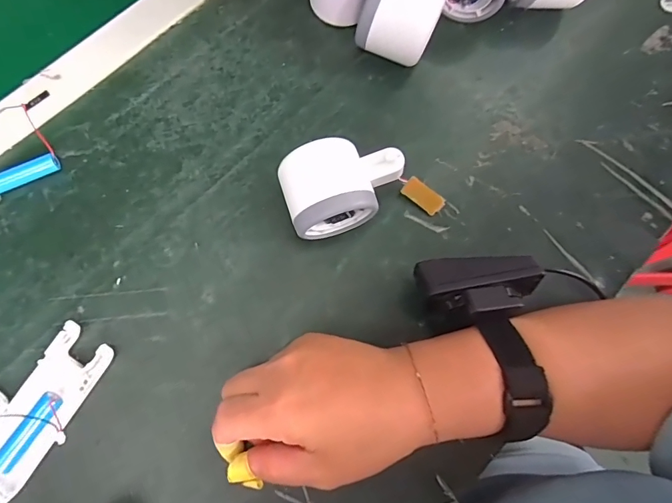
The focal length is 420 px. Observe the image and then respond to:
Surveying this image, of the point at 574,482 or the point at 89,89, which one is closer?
the point at 574,482

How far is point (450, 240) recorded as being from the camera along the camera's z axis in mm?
326

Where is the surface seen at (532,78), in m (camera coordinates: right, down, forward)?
(0.163, -0.146, 0.359)

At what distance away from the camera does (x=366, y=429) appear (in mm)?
232

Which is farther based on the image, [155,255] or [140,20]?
[140,20]

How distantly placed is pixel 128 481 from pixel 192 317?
0.356 feet

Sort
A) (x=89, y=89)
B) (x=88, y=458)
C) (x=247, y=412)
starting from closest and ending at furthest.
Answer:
(x=247, y=412) → (x=88, y=458) → (x=89, y=89)

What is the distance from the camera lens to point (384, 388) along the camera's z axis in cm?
23.6

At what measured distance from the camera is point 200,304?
298 millimetres

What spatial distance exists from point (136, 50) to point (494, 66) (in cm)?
31.0

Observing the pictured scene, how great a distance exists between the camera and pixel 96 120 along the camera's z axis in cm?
31.8

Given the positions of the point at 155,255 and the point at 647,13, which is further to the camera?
the point at 647,13

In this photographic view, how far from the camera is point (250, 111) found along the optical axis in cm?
33.4

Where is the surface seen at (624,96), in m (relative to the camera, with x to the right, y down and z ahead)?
(0.232, -0.128, 0.357)

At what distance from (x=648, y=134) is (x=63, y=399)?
0.478 m

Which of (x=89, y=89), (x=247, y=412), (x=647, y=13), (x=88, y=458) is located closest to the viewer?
(x=247, y=412)

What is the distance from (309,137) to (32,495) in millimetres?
309

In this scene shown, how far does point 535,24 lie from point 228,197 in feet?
1.028

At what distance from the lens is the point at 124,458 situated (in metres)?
0.275

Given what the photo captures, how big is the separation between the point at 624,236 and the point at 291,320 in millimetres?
252

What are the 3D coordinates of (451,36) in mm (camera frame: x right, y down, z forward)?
(100, -190, 365)

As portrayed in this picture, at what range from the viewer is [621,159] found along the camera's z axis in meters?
0.344

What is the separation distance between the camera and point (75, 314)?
0.286 metres
